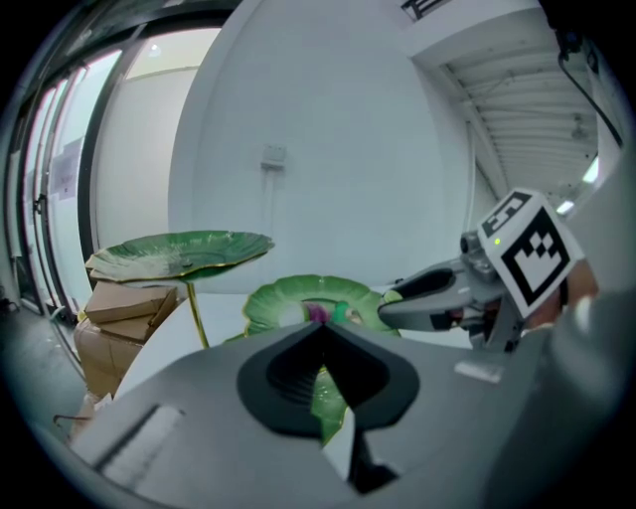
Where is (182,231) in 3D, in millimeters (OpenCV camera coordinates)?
(-470, -64, 409)

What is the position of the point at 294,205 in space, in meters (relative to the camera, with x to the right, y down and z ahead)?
(-0.095, -0.172, 0.563)

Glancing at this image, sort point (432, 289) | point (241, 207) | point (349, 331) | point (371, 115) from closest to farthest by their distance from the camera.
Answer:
point (349, 331)
point (432, 289)
point (241, 207)
point (371, 115)

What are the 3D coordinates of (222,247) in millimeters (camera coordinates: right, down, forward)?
(-119, -3, 165)

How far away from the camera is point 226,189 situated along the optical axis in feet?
1.489

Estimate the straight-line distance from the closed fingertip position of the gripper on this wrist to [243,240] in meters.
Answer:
0.132

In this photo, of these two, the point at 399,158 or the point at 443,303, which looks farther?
the point at 399,158

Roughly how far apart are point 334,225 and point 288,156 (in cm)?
33.4

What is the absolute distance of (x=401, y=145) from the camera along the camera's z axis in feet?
2.248

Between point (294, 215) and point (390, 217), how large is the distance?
20.34 inches

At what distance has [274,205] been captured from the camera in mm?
535

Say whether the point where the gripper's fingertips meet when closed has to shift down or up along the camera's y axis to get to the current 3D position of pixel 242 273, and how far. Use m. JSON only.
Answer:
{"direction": "down", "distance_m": 0.041}

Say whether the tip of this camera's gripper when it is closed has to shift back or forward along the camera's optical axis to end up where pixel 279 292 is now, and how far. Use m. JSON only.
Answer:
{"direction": "forward", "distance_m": 0.122}

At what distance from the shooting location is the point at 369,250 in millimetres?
754

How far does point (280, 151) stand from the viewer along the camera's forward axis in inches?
18.35

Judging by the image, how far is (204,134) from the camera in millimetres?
366

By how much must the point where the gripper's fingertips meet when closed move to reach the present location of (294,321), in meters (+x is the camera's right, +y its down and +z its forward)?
(-0.032, 0.017, 0.027)

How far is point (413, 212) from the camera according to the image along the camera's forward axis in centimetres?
83.5

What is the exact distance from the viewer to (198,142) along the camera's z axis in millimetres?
361

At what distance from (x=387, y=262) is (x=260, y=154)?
32.46 inches

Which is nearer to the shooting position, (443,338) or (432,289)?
(432,289)

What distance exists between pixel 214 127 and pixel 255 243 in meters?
0.562

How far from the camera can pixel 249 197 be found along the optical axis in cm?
49.4

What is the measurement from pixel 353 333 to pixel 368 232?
2.273 feet

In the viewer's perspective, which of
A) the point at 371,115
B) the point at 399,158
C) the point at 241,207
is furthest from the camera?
the point at 399,158

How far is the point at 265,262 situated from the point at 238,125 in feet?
1.729

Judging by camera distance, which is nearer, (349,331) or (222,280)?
(349,331)
